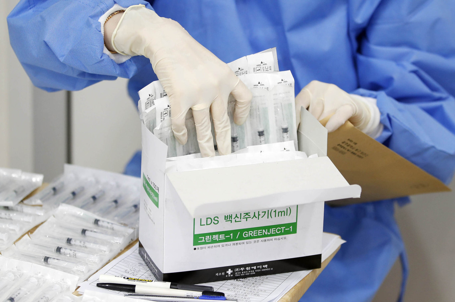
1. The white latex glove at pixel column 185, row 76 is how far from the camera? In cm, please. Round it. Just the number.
66
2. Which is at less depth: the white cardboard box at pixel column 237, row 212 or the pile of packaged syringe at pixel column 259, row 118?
white cardboard box
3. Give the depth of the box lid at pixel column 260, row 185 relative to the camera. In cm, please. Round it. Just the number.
58
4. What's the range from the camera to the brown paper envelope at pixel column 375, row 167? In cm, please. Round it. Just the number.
82
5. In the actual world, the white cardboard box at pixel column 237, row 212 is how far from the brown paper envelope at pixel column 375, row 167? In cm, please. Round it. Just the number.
31
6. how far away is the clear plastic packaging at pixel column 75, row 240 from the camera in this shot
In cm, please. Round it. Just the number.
70
